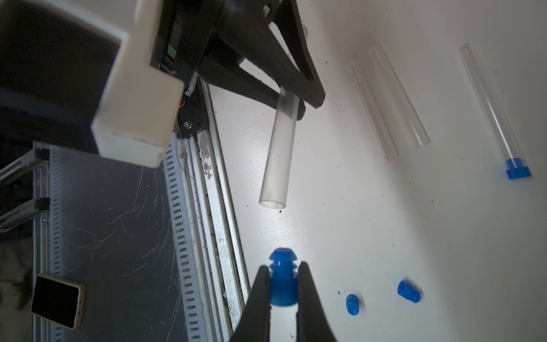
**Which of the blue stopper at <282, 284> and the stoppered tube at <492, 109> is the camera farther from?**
the stoppered tube

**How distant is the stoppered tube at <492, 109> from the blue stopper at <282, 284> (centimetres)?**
30.9 centimetres

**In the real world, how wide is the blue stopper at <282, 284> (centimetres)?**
1.2 centimetres

